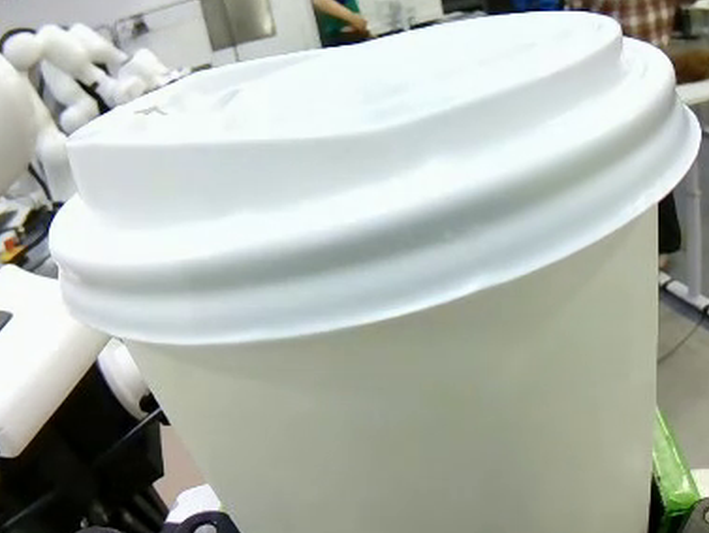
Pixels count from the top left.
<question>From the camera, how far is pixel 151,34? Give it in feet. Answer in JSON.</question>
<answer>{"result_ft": 19.2}</answer>
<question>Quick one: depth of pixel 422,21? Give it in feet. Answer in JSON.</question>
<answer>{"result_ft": 16.0}</answer>
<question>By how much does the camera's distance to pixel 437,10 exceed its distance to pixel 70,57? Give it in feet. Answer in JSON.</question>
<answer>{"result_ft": 8.4}</answer>
